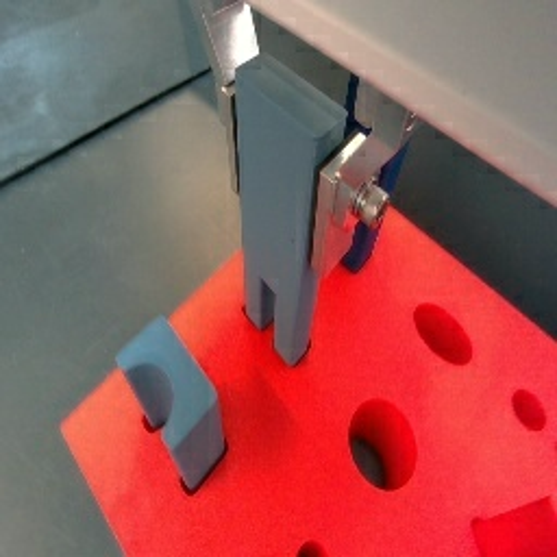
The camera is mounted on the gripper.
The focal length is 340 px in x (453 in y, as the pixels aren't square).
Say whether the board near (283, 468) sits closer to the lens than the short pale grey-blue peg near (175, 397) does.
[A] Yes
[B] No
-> [B] No
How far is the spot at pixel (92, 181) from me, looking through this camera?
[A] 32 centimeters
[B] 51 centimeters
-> [A] 32 centimeters
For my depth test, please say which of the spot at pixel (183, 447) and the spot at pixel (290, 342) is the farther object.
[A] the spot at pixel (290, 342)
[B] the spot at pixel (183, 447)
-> [A] the spot at pixel (290, 342)
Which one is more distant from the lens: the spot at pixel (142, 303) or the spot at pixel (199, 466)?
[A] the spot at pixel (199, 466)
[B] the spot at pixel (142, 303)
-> [B] the spot at pixel (142, 303)
